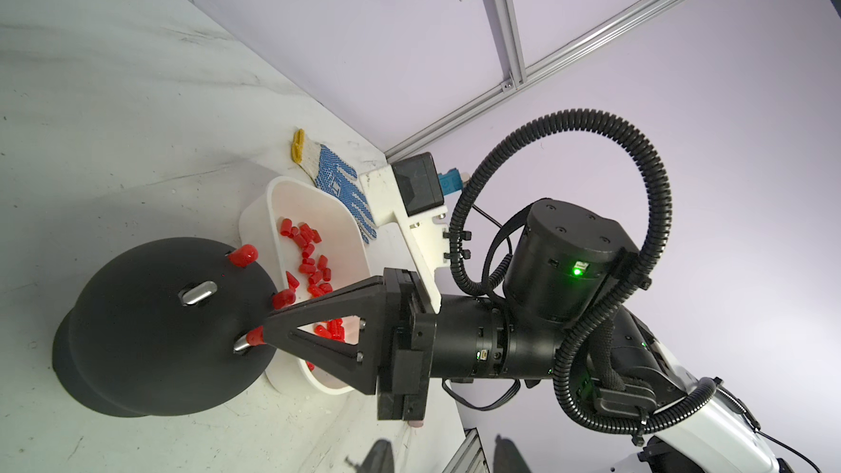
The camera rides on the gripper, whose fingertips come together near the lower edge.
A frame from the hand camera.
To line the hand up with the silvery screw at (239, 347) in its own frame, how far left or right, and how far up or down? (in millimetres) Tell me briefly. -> The gripper should go 137 millimetres left and 46 millimetres down.
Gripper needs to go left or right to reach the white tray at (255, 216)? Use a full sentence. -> In this image, the white tray at (255, 216) sits on the gripper's left.
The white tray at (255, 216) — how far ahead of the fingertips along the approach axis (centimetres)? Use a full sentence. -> The forward offset of the white tray at (255, 216) from the gripper's fingertips along the approach axis is 28.0 centimetres.
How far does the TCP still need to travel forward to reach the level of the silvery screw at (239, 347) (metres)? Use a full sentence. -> In the pointing direction, the distance still to close between the jaws and the silvery screw at (239, 347) is 0.106 metres.
